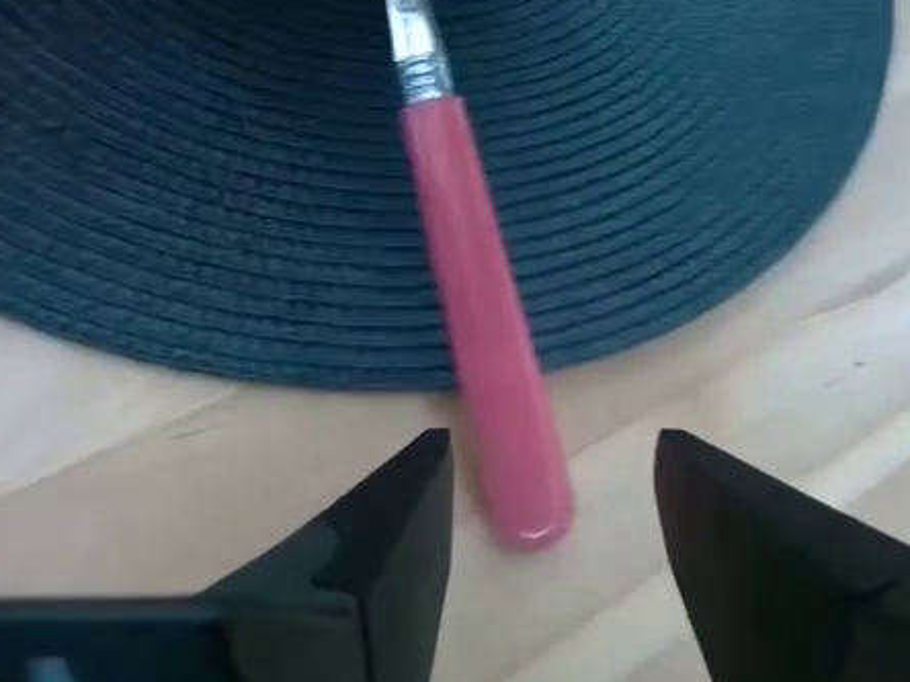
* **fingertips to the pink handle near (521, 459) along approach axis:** 21 mm.
